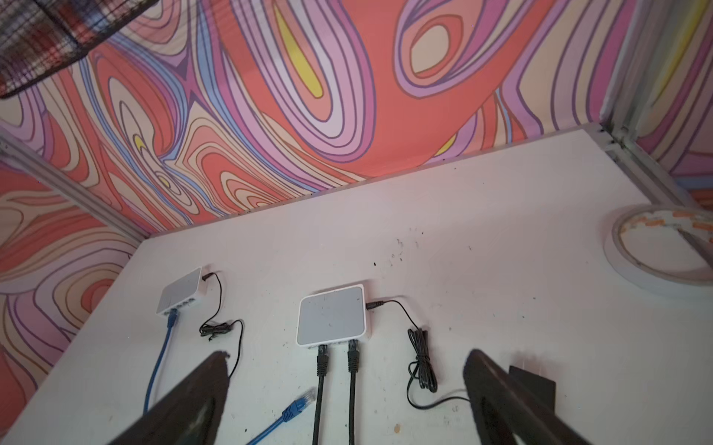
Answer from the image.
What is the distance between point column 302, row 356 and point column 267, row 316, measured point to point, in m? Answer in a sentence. The distance from point column 302, row 356 to point column 267, row 316 is 0.099m.
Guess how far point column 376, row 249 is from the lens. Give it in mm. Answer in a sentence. The distance from the camera to point column 376, row 249 is 414mm.
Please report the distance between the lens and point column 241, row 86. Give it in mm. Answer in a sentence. From where the picture was taken, point column 241, row 86 is about 458mm away.
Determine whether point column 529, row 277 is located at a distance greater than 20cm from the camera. yes
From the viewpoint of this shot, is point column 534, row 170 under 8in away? no
